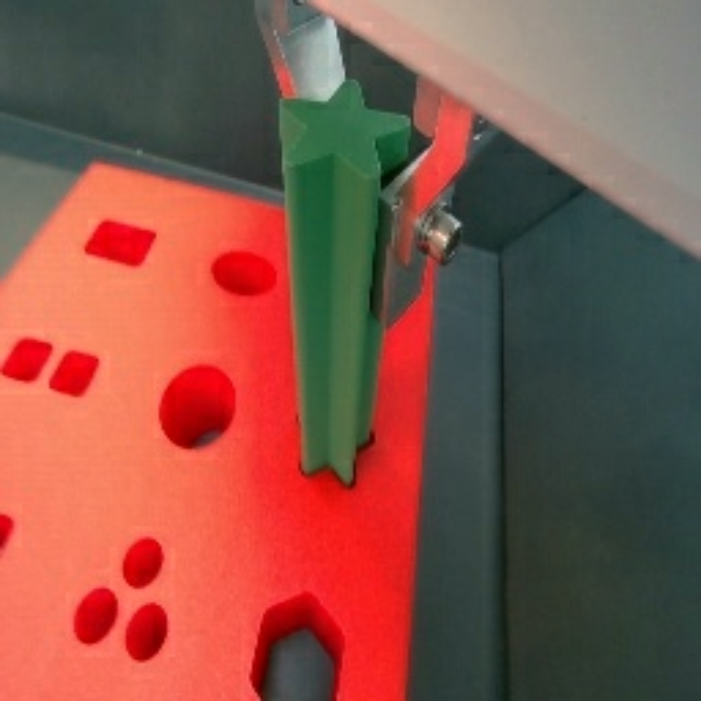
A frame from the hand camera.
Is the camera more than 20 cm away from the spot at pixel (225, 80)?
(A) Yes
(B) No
(A) Yes
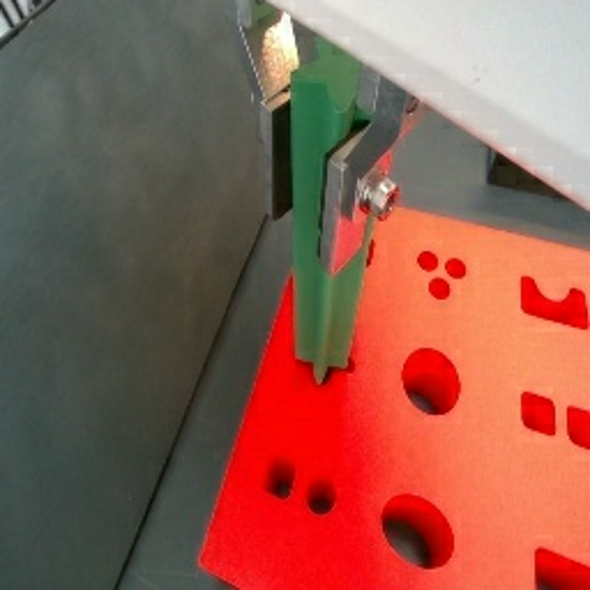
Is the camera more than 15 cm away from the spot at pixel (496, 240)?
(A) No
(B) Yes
(B) Yes
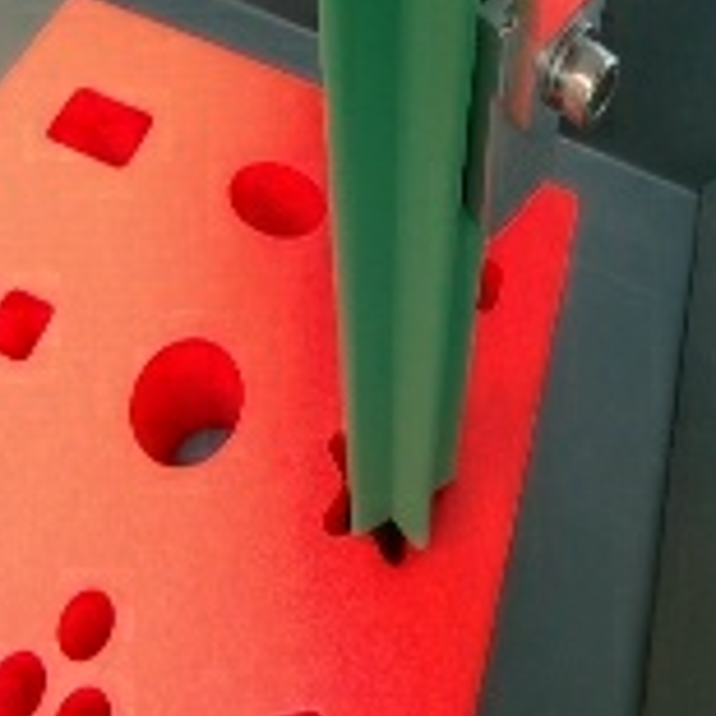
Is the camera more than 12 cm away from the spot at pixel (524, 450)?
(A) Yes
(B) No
(A) Yes
